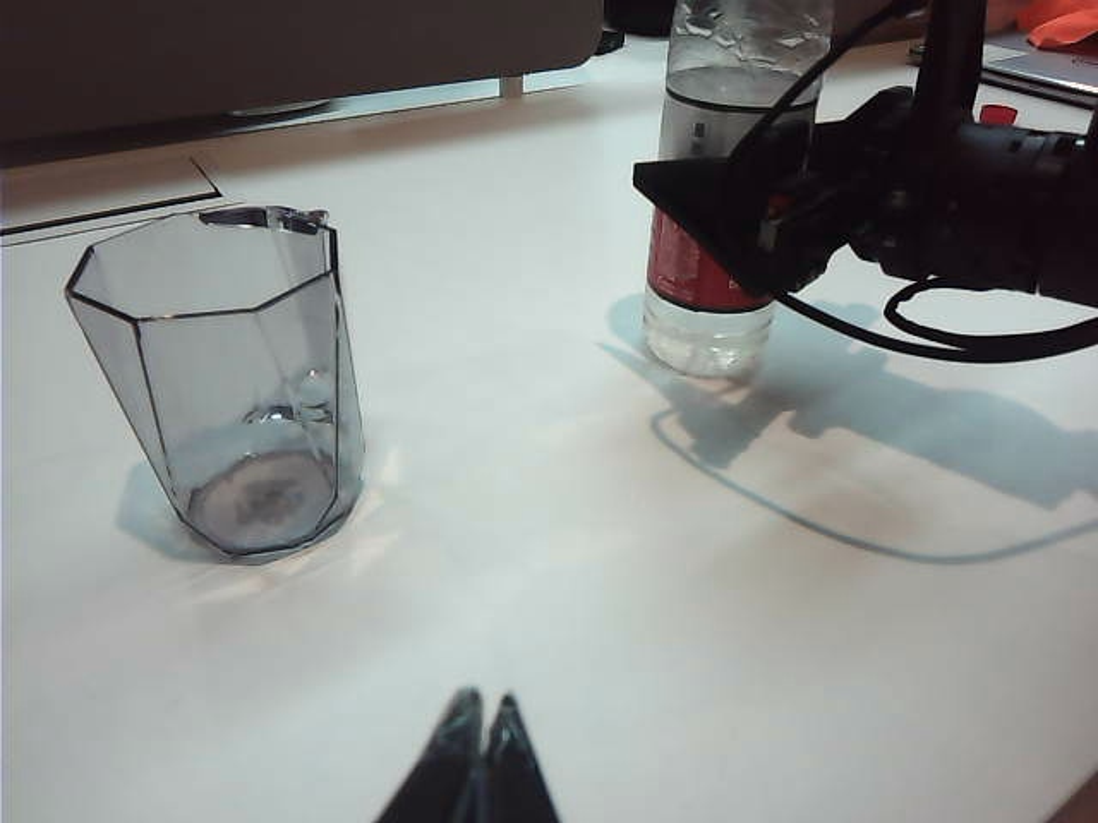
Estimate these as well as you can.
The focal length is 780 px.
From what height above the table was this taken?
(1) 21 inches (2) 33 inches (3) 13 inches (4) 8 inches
(4)
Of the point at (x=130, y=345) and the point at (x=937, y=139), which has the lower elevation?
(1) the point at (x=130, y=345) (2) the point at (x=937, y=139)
(1)
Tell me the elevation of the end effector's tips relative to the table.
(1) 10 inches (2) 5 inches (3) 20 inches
(2)
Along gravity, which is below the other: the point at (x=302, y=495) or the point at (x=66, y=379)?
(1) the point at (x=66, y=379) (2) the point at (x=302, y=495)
(1)
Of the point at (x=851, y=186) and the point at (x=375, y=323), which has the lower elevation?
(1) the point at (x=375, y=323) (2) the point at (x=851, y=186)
(1)
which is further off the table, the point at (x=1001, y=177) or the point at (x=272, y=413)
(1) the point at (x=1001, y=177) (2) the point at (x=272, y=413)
(1)
